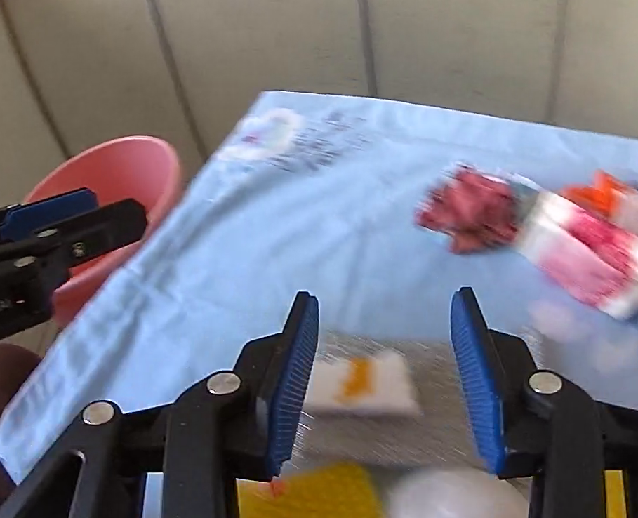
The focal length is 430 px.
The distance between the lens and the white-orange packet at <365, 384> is 21.0 centimeters.
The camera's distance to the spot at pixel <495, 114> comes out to 83.4 centimeters.
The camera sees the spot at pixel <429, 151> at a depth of 34.6 centimeters.
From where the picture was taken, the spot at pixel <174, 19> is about 69.8 centimeters away.
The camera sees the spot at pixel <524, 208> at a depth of 25.5 centimeters.
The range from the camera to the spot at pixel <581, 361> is 21.3 centimeters.
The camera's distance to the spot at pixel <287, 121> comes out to 40.3 centimeters.
